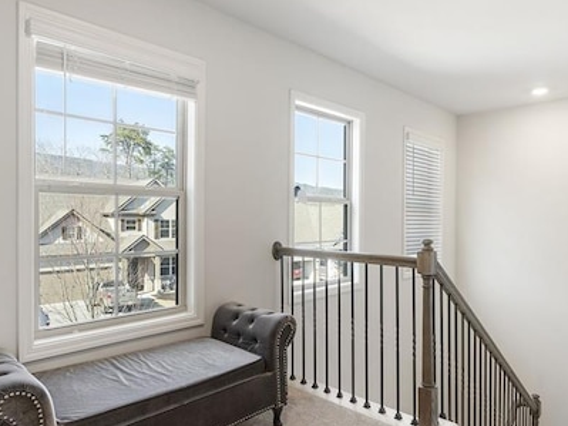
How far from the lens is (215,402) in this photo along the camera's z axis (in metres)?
2.07

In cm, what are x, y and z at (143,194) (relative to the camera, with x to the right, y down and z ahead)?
(-82, -11, 259)

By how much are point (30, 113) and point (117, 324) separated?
1.17m

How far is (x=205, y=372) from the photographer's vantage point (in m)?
2.11

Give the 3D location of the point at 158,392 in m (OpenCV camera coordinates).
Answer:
(-0.53, 0.77, 1.88)

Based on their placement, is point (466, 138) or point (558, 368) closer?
point (558, 368)

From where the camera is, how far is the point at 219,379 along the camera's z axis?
2110mm

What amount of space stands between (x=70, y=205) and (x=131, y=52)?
2.92 ft

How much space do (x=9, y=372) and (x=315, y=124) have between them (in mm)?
2827

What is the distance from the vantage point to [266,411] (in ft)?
7.91

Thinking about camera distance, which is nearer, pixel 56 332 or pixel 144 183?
pixel 56 332

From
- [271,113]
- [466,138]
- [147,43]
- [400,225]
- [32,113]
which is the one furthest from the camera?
[466,138]

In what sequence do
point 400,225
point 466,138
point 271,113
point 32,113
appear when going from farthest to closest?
point 466,138
point 400,225
point 271,113
point 32,113

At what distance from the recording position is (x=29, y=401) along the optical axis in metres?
1.53

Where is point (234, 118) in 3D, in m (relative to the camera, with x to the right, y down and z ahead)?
(-0.33, -0.62, 2.97)

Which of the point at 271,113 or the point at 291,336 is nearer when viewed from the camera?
the point at 291,336

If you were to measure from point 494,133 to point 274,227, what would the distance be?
135 inches

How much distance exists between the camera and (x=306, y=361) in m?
3.54

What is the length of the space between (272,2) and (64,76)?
131 cm

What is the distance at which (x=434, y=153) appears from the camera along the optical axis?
5.16 metres

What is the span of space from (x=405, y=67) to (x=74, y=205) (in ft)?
9.63

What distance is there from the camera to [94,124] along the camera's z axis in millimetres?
2412

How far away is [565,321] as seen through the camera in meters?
4.65
